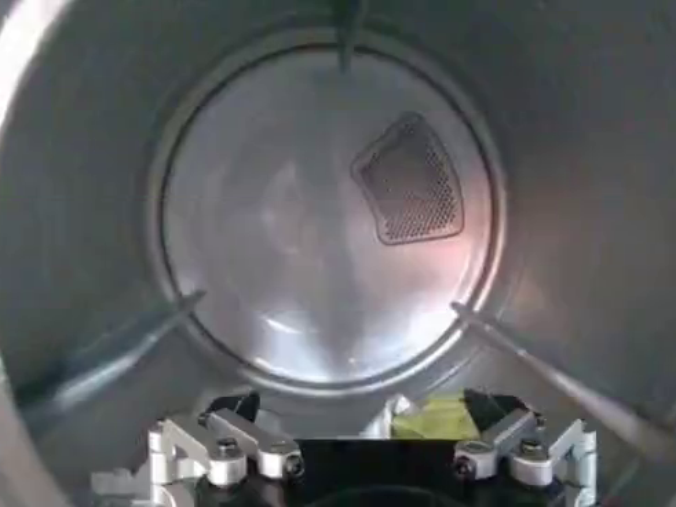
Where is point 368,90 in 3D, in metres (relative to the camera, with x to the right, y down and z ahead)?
(0.052, -0.279, 0.782)

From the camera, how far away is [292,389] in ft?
2.580

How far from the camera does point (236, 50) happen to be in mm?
718

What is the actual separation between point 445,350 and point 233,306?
38.0 centimetres

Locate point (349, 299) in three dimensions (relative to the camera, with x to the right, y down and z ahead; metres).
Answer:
(0.020, 0.084, 0.831)

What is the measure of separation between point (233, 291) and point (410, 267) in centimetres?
32.3

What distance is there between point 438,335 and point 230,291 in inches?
14.91

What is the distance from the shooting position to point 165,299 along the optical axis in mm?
738

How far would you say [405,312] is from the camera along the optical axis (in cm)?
82.5

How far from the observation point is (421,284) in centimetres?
83.1

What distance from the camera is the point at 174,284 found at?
0.763 m

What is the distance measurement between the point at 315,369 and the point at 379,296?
17.3 centimetres

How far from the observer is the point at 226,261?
0.812 metres

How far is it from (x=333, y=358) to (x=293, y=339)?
8.0 cm

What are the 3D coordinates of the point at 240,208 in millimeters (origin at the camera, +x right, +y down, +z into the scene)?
(-173, -79, 809)

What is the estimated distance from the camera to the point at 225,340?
791mm

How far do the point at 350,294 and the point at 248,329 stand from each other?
0.636 feet

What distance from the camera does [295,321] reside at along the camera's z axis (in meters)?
0.829
